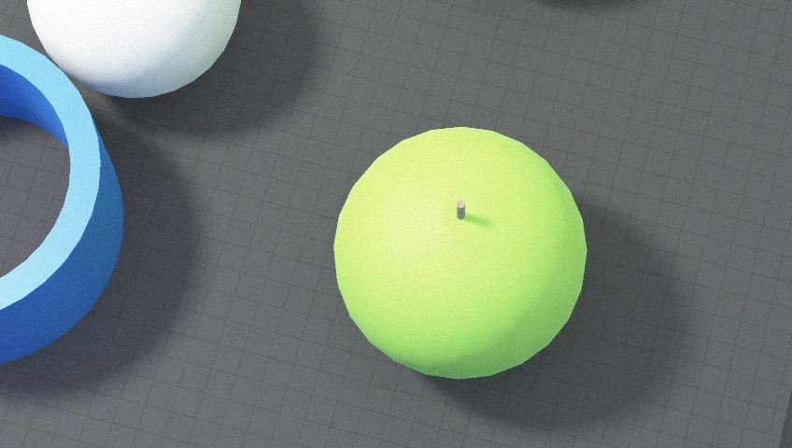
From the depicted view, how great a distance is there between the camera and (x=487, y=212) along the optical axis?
60.3 centimetres

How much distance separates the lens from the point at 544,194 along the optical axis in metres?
0.613

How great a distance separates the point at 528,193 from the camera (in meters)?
0.610

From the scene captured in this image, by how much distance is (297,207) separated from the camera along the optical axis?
67.8 cm

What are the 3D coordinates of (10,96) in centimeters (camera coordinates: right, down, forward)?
(-12.1, -4.0, 67.1)

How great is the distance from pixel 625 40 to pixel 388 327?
14.3cm

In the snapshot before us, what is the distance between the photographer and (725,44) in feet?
2.272

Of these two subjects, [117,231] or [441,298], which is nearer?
[441,298]

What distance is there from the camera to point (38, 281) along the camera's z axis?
622 millimetres

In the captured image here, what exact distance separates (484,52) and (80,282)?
152 millimetres

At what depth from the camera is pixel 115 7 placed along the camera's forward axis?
0.635 metres

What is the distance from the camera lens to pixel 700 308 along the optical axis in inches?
26.14

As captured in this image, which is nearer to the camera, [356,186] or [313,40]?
[356,186]

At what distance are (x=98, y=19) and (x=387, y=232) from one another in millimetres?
111

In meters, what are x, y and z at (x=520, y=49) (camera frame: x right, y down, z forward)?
(0.041, -0.057, 0.694)

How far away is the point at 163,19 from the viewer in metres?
0.639

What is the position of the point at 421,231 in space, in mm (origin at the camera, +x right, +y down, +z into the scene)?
(7, 2, 603)

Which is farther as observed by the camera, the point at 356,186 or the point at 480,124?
the point at 480,124

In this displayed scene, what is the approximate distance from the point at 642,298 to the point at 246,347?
0.124 meters

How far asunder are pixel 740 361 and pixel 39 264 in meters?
0.215

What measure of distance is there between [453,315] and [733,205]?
120 mm
